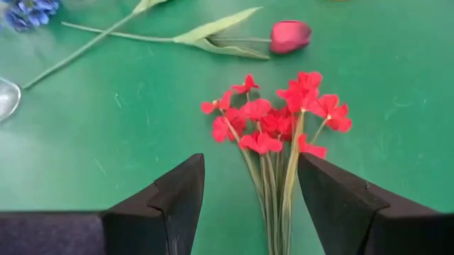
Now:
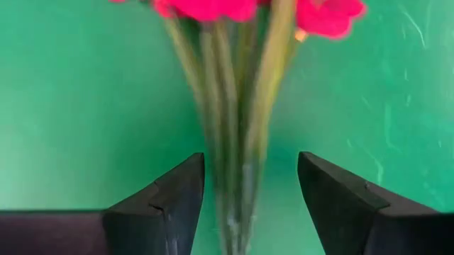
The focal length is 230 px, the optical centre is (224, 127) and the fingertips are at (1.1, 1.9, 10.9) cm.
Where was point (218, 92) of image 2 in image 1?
[267, 183]
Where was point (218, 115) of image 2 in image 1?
[267, 194]
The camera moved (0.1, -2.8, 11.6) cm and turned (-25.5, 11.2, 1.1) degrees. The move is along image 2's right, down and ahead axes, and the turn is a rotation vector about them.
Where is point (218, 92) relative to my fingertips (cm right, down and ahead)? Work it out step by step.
In image 1: (267, 183)
Lens distortion: small, but the shift is too small to rely on once the turn is undone
Estimated depth ≈ 10.0 cm
Right of the camera = (x - centre x) × depth / focal length = (218 - 224) × 10.0 / 230 = -0.3 cm
Down from the camera = (y - centre y) × depth / focal length = (92 - 127) × 10.0 / 230 = -1.5 cm
Offset = (right, down, depth) - fingertips = (-0.3, -1.5, 10.0) - (1.1, 1.9, 10.9) = (-1.4, -3.4, -0.9) cm
Would closing now pinch that exact spot? no
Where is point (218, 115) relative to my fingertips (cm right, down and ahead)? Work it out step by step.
In image 1: (267, 194)
Lens distortion: small, but the shift is too small to rely on once the turn is undone
Estimated depth ≈ 10.1 cm
Right of the camera = (x - centre x) × depth / focal length = (218 - 224) × 10.1 / 230 = -0.3 cm
Down from the camera = (y - centre y) × depth / focal length = (115 - 127) × 10.1 / 230 = -0.5 cm
Offset = (right, down, depth) - fingertips = (-0.3, -0.5, 10.1) - (1.1, 1.9, 10.9) = (-1.4, -2.4, -0.8) cm
Would closing now pinch that exact spot? no
